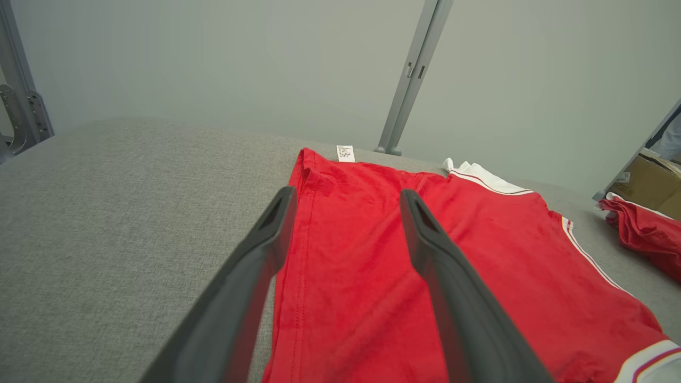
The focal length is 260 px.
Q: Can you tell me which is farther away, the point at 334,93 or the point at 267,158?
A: The point at 334,93 is more distant.
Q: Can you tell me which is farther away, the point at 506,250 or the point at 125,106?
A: The point at 125,106 is more distant.
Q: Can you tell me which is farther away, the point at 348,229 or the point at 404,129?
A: The point at 404,129 is more distant.
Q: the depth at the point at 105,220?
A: 0.213 meters, roughly.
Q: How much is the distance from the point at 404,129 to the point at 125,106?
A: The distance is about 0.705 meters.
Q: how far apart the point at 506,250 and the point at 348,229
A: Approximately 0.189 meters.
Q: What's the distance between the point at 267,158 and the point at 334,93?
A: It's about 0.368 meters.
